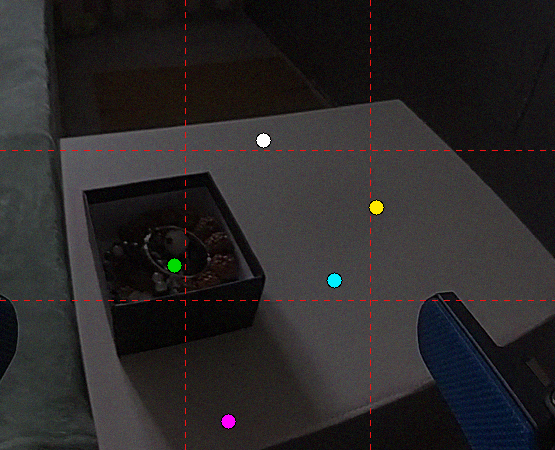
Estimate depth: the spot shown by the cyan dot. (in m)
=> It's roughly 0.403 m from the lens.
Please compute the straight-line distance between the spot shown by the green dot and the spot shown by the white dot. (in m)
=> Roughly 0.226 m.
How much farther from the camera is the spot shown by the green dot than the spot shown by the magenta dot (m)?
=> 0.057 m more distance.
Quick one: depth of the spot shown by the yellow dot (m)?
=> Somewhere near 0.475 m.
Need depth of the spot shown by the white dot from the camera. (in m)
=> Roughly 0.532 m.
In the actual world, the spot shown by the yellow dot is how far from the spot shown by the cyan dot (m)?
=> roughly 0.109 m
